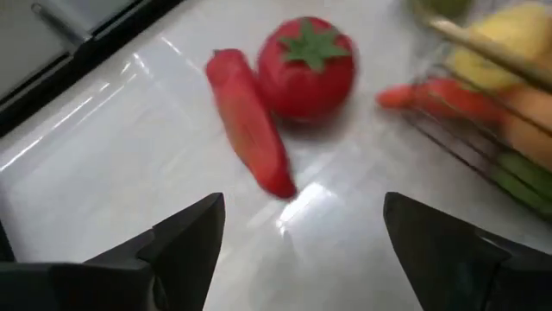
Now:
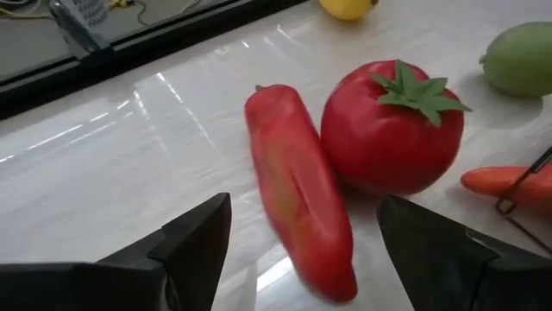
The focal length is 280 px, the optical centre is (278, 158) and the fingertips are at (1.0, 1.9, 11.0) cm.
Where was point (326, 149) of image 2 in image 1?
[264, 96]
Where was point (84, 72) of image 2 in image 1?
[82, 62]
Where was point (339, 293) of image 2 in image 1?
[283, 193]
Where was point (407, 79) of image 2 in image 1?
[308, 34]
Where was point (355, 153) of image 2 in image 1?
[278, 97]
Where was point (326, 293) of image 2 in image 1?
[276, 195]
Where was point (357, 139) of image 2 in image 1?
[277, 87]
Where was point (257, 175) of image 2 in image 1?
[223, 123]
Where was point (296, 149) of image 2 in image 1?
[243, 100]
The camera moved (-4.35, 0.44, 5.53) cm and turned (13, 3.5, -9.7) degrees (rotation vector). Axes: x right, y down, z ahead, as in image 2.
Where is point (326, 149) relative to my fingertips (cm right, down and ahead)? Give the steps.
Match in image 1: (264, 96)
Lens distortion: small
Corrected for the turn = (264, 96) rotated by (-13, -3.5, 9.7) degrees = (252, 157)
Parallax in x = 252 - 326 = -74 px
Pixels from centre = 252 - 278 = -26 px
Depth = (focal length · move right - pixels from centre · move ahead) / parallax = (280 · (-4.35) - (-26) · 5.53) / (-74) = (-1218 - (-143.78)) / (-74) = -1074.22 / (-74) = 14.5 cm
Right of the camera = (x - centre x) · depth / focal length = (326 - 278) · 14.5 / 280 = 2.5 cm
Down from the camera = (y - centre y) · depth / focal length = (149 - 158) · 14.5 / 280 = -0.5 cm
Offset = (right, down, depth) - fingertips = (2.5, -0.5, 14.5) - (1.0, 1.9, 11.0) = (1.5, -2.4, 3.5) cm
Is that point where the fingertips would close? no
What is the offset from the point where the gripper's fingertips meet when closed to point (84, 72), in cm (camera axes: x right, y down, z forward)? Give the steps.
Match in image 1: (82, 62)
Lens distortion: small, but the point shifts too little to triangulate reliably
Depth ≈ 21.6 cm
Right of the camera = (x - centre x) · depth / focal length = (84 - 278) · 21.6 / 280 = -15.0 cm
Down from the camera = (y - centre y) · depth / focal length = (72 - 158) · 21.6 / 280 = -6.6 cm
Offset = (right, down, depth) - fingertips = (-15.0, -6.6, 21.6) - (1.0, 1.9, 11.0) = (-16.0, -8.5, 10.6) cm
Is that point where the fingertips would close? no
